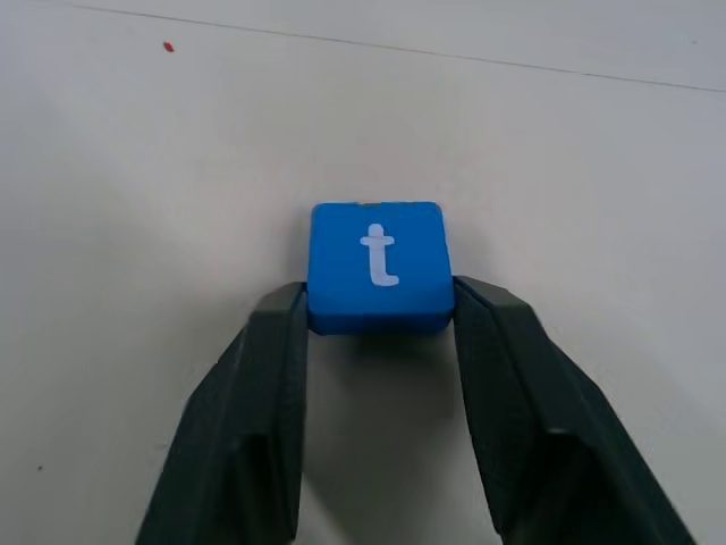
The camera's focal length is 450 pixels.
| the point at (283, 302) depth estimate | 8 centimeters |
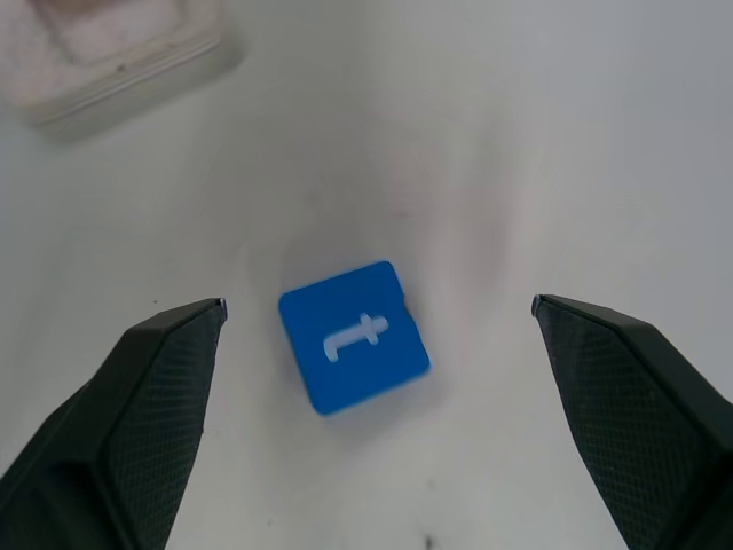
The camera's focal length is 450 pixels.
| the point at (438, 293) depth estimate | 14 centimeters |
